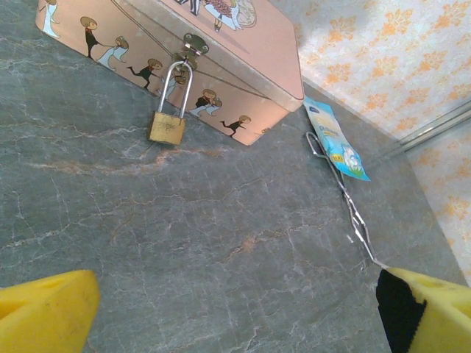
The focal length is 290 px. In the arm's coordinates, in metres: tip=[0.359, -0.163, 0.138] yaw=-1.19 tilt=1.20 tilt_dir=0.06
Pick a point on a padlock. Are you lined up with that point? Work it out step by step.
Padlock: at (167, 127)
Going straight down, the gripper lands at: (108, 331)
Offset right in the picture ≈ 0.005 m
Offset up in the picture ≈ 0.160 m
Picture right, in the arm's axes = (cos(yaw), sin(yaw)) = (cos(-1.19), sin(-1.19)) = (0.372, -0.928)
Picture up, in the arm's axes = (-sin(yaw), cos(yaw)) = (0.928, 0.372)
Move = offset right × picture right + offset up × picture up = 0.005 × (0.372, -0.928) + 0.160 × (0.928, 0.372) = (0.150, 0.055) m
Target = tip + move = (0.359, -0.163) + (0.150, 0.055) = (0.509, -0.108) m
Length of the move = √(0.150² + 0.055²) = 0.160 m
Lined up (within 0.02 m)? 0.160 ≥ 0.02, so no
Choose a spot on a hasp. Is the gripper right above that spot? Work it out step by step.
Hasp: at (193, 45)
Going straight down, the gripper lands at: (108, 331)
Offset right in the picture ≈ -0.006 m, ignoring height (the point only appears right of the landing spot because of the viewpoint)
Offset up in the picture ≈ 0.205 m
Picture right, in the arm's axes = (cos(yaw), sin(yaw)) = (cos(-1.19), sin(-1.19)) = (0.372, -0.928)
Picture up, in the arm's axes = (-sin(yaw), cos(yaw)) = (0.928, 0.372)
Move = offset right × picture right + offset up × picture up = -0.006 × (0.372, -0.928) + 0.205 × (0.928, 0.372) = (0.188, 0.082) m
Target = tip + move = (0.359, -0.163) + (0.188, 0.082) = (0.547, -0.081) m
Length of the move = √(0.188² + 0.082²) = 0.205 m
Lined up (within 0.02 m)? 0.205 ≥ 0.02, so no
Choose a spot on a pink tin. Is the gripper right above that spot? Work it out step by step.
Pink tin: at (250, 51)
Going straight down, the gripper lands at: (108, 331)
Offset right in the picture ≈ 0.045 m
Offset up in the picture ≈ 0.228 m
Picture right, in the arm's axes = (cos(yaw), sin(yaw)) = (cos(-1.19), sin(-1.19)) = (0.372, -0.928)
Picture up, in the arm's axes = (-sin(yaw), cos(yaw)) = (0.928, 0.372)
Move = offset right × picture right + offset up × picture up = 0.045 × (0.372, -0.928) + 0.228 × (0.928, 0.372) = (0.228, 0.043) m
Target = tip + move = (0.359, -0.163) + (0.228, 0.043) = (0.587, -0.120) m
Length of the move = √(0.228² + 0.043²) = 0.232 m
Lined up (within 0.02 m)? 0.232 ≥ 0.02, so no
